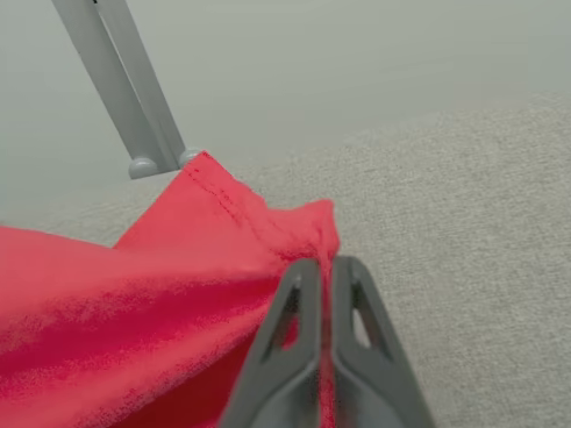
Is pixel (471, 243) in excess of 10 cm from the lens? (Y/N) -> Y.
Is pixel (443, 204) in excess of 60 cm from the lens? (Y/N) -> N.
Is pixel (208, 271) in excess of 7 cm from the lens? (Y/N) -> Y.
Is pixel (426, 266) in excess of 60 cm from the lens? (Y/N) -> N.
